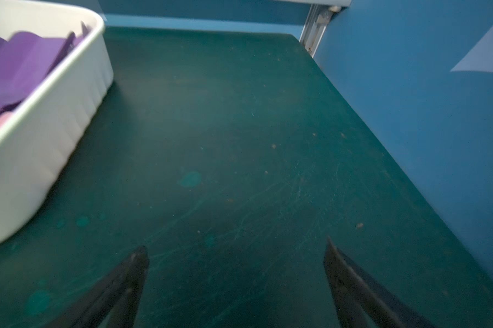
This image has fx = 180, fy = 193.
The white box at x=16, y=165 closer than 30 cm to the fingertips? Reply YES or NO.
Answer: YES
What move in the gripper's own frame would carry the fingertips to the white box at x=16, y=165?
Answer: left by 12.9 cm; up by 3.4 cm; forward by 3.1 cm
